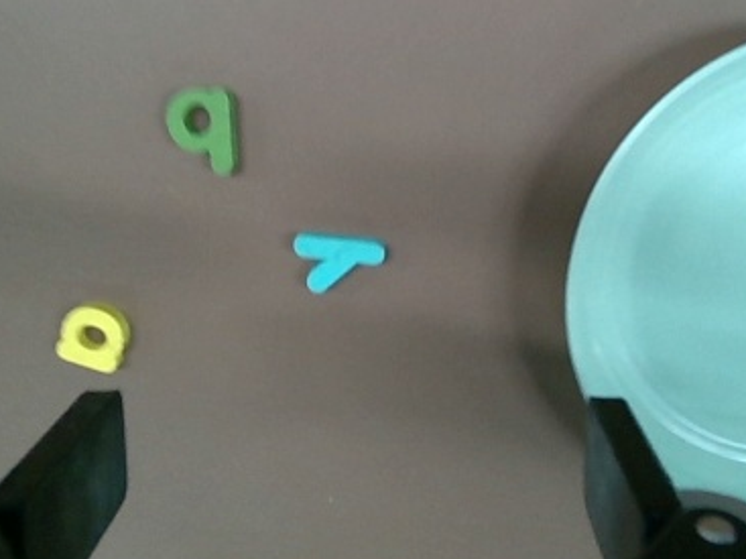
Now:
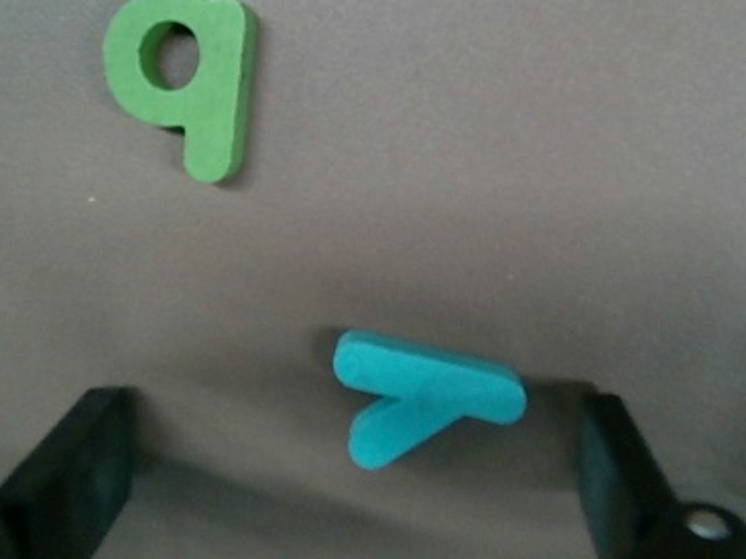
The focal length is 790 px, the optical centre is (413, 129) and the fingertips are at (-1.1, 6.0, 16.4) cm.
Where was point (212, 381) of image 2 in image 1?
[239, 263]
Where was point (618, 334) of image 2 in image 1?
[426, 215]
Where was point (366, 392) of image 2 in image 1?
[310, 259]
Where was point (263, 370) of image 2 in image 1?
[262, 255]
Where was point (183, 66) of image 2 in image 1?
[204, 123]
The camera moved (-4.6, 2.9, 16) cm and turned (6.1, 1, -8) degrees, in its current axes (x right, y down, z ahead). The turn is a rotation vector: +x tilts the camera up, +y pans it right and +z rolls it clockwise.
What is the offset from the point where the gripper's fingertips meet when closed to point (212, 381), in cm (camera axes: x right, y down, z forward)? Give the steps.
Match in image 1: (239, 263)
Lens distortion: small
With the camera's turn undone = (239, 263) rotated by (-6.1, -1, 8) degrees = (197, 324)
Parallax in y = 324 - 381 = -57 px
Pixels from centre = 324 - 129 = 195 px
Depth = (focal length * move down - pixels from centre * move ahead) / parallax = (790 * 2.9 - 195 * 16) / (-57) = (2291 - 3120) / (-57) = -829 / (-57) = 14.5 cm
Right of the camera = (x - centre x) * depth / focal length = (212 - 413) * 14.5 / 790 = -3.7 cm
Down from the camera = (y - centre y) * depth / focal length = (381 - 129) * 14.5 / 790 = 4.6 cm
Offset = (right, down, depth) - fingertips = (-3.7, 4.6, 14.5) - (-1.1, 6.0, 16.4) = (-2.6, -1.4, -1.9) cm
Between the fingers? maybe
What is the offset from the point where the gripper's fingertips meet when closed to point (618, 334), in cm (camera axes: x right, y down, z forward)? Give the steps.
Match in image 1: (426, 215)
Lens distortion: small
With the camera's turn undone = (426, 215) rotated by (-6.1, -1, 8) degrees = (394, 301)
Parallax in x = 394 - 618 = -224 px
Pixels from centre = 394 - 413 = -19 px
Depth = (focal length * move right - pixels from centre * move ahead) / parallax = (790 * (-4.6) - (-19) * 16) / (-224) = (-3634 - (-304)) / (-224) = -3330 / (-224) = 14.9 cm
Right of the camera = (x - centre x) * depth / focal length = (618 - 413) * 14.9 / 790 = 3.9 cm
Down from the camera = (y - centre y) * depth / focal length = (334 - 129) * 14.9 / 790 = 3.9 cm
Offset = (right, down, depth) - fingertips = (3.9, 3.9, 14.9) - (-1.1, 6.0, 16.4) = (5.0, -2.1, -1.5) cm
Between the fingers? no
